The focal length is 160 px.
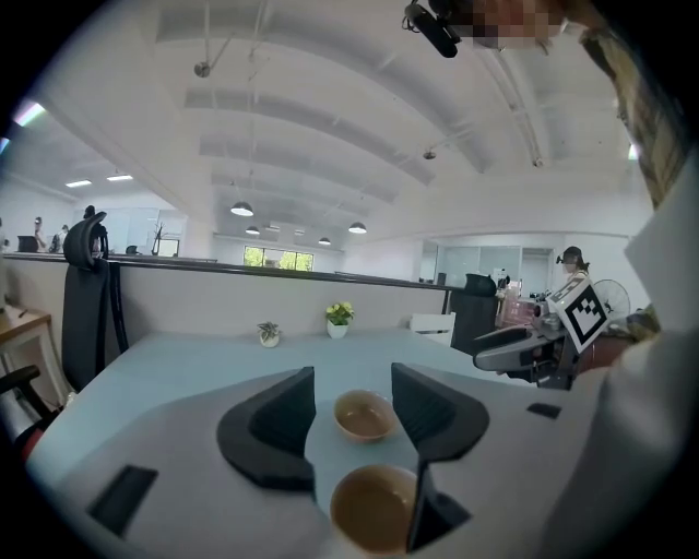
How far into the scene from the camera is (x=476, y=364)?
17.6 cm

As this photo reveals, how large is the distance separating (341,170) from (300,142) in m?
1.246

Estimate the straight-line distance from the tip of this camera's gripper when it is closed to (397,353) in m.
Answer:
0.559

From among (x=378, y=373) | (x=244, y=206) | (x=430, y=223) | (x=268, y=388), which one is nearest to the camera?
(x=268, y=388)

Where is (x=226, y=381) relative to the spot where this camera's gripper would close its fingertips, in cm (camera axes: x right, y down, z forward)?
(-30.2, 18.2, 18.8)

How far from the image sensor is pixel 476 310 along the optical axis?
1.138 m

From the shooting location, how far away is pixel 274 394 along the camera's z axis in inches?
2.40

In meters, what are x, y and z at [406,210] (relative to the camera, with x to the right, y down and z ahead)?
(1.588, -2.073, 4.406)

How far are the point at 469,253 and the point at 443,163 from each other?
8.986ft

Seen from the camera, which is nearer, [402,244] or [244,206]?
[244,206]

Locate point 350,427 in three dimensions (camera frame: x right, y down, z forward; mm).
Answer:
(-3, 263, 239)

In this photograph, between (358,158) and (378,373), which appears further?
(358,158)

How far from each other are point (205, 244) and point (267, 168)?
3.274 metres

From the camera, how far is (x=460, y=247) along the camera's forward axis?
179.44 inches

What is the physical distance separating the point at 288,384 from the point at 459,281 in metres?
5.554

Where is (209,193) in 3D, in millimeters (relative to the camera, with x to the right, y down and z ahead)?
(-4512, -2796, 3877)

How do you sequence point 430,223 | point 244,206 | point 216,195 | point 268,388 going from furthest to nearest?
point 216,195 → point 430,223 → point 244,206 → point 268,388

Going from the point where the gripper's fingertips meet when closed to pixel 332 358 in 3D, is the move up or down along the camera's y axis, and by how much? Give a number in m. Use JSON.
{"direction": "down", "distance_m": 0.197}

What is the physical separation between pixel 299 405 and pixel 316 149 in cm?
438.2

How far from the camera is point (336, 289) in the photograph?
713 mm

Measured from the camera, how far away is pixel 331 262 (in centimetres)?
595.4

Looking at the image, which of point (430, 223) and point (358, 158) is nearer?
point (358, 158)

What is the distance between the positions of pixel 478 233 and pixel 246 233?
6.817 metres

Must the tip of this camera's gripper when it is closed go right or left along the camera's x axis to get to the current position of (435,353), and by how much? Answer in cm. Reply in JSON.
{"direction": "right", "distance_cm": 33.7}

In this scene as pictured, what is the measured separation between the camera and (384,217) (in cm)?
511.5

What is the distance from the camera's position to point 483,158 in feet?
7.565

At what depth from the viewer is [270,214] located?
211.08 inches
